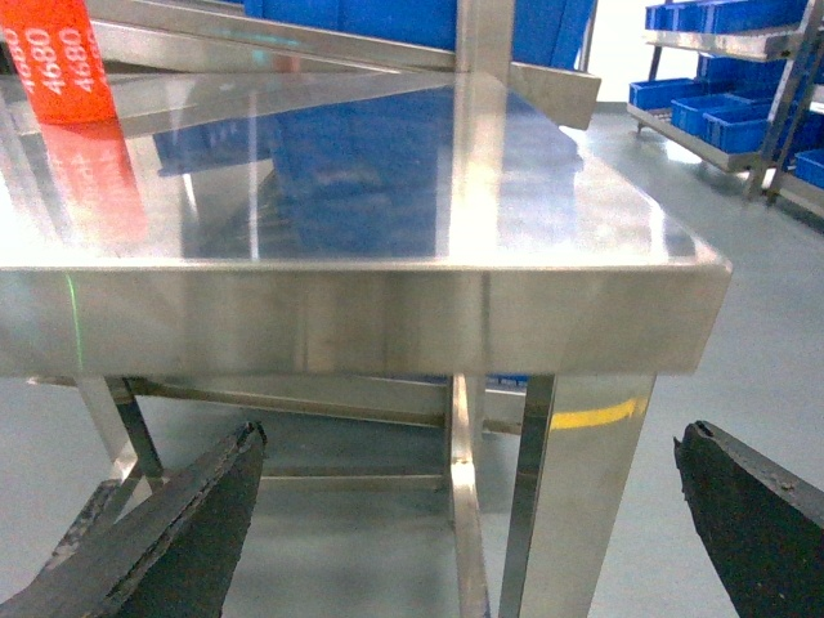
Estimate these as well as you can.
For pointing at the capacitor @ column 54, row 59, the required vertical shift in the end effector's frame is up.
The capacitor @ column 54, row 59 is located 383 mm from the end effector's fingertips.
